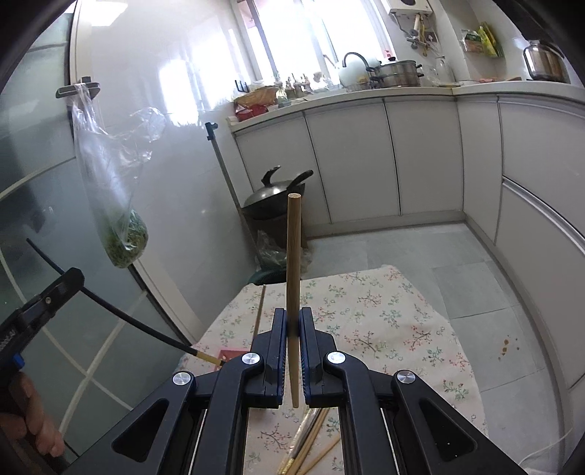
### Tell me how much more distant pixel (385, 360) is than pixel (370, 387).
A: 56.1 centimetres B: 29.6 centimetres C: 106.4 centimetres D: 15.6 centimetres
B: 29.6 centimetres

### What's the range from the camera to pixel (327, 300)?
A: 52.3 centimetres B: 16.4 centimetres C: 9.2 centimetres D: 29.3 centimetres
A: 52.3 centimetres

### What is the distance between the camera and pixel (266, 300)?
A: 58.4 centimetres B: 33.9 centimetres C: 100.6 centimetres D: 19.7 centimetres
A: 58.4 centimetres

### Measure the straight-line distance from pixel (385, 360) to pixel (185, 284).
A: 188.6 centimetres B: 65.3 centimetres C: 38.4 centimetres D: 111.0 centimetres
B: 65.3 centimetres

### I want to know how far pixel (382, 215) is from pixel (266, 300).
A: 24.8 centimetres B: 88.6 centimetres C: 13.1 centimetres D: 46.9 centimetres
B: 88.6 centimetres

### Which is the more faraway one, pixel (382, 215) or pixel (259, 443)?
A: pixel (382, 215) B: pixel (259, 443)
A: pixel (382, 215)

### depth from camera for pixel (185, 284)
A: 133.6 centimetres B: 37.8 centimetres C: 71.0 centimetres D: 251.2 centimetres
C: 71.0 centimetres

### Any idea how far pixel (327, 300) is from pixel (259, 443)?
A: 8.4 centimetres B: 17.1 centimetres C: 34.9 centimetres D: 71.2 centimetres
C: 34.9 centimetres

